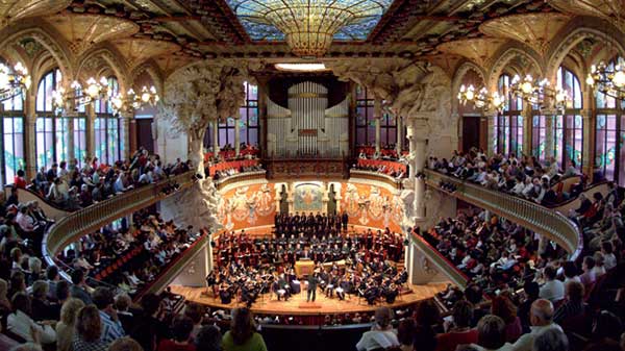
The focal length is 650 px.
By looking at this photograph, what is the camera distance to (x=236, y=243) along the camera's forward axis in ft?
105

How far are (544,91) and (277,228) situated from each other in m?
18.7

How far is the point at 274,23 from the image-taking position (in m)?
19.8

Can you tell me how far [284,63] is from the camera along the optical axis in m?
32.9

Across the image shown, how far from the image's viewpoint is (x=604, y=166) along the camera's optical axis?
2469cm

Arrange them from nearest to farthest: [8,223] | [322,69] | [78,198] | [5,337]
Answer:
[5,337]
[8,223]
[78,198]
[322,69]

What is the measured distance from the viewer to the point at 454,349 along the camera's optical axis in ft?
19.5

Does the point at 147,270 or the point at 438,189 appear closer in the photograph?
the point at 147,270

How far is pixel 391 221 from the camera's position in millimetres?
36906

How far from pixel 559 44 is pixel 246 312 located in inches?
722

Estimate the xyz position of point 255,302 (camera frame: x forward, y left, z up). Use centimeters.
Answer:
(2506, 218, -487)

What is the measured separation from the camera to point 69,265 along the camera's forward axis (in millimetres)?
13750

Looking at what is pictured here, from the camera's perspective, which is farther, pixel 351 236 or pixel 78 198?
pixel 351 236

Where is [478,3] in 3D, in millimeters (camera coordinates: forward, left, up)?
(18812, -4779, 4943)

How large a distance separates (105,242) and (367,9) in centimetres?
1050

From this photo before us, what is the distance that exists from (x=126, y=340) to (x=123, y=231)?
59.7 feet

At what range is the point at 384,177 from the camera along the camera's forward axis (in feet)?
117

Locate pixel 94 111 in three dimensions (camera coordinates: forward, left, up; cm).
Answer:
(2844, 949, 276)

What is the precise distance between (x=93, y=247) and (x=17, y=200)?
445 cm

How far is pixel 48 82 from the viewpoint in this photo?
26281 mm

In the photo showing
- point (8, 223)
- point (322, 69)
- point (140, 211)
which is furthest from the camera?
point (322, 69)

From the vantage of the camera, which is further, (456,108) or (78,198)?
(456,108)

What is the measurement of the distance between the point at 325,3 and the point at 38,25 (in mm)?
8843
